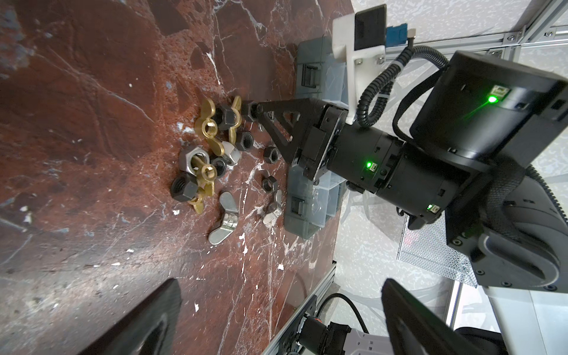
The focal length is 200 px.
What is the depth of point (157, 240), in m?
0.172
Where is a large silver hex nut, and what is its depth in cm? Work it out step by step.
Location: (231, 156)
Edges: (231, 143), (232, 165)
Size in pixels = sqrt((232 - 231)^2 + (165 - 143)^2) = 22 px
Actual size ≈ 2.1 cm
Distance from the camera = focal length * actual size / size in pixels = 200 * 2.1 / 22 = 19.1 cm
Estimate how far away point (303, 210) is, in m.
0.331
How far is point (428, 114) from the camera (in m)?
0.151
